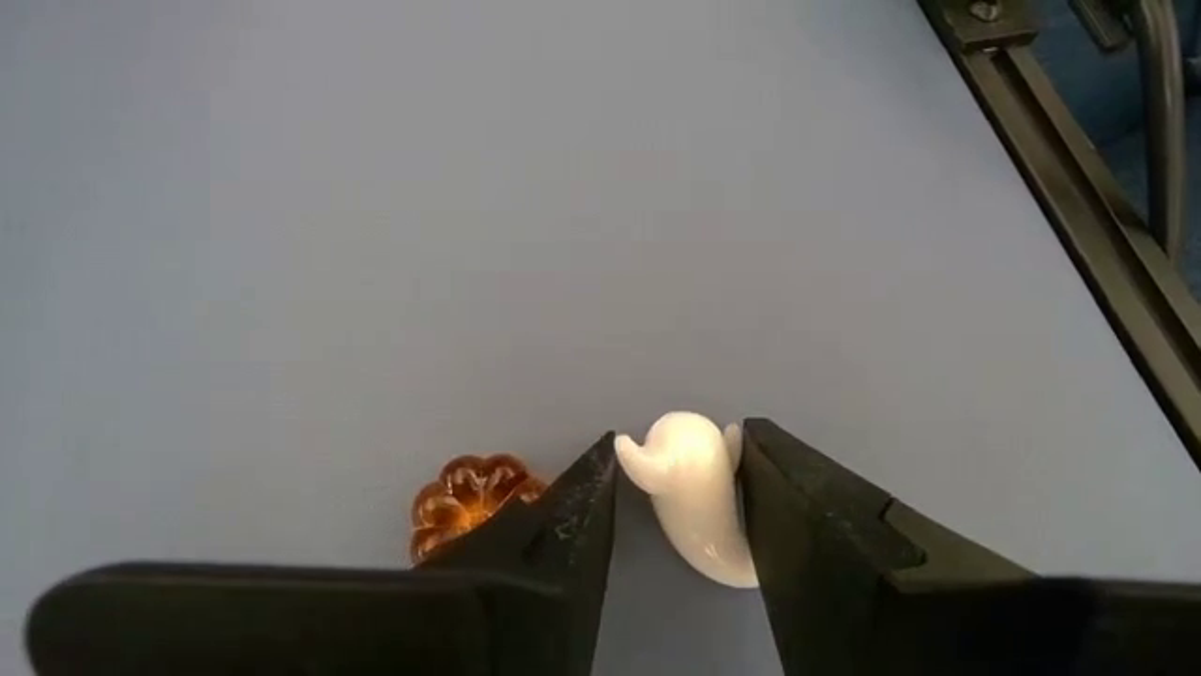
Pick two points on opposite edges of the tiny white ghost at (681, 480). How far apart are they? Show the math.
Physical size ~ 2.6 cm
Edges: (674, 412), (691, 565)
Size in pixels = sqrt((691 - 674)**2 + (565 - 412)**2) = 154 px
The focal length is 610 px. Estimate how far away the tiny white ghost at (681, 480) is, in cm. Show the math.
Distance = focal length * physical size / size in pixels = 610 * 2.6 / 154 = 10.3 cm
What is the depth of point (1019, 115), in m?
0.146
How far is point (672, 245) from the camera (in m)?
0.127
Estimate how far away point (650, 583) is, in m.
0.105
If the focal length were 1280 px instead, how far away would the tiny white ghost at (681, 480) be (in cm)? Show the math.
Distance = focal length * physical size / size in pixels = 1280 * 2.6 / 154 = 21.6 cm
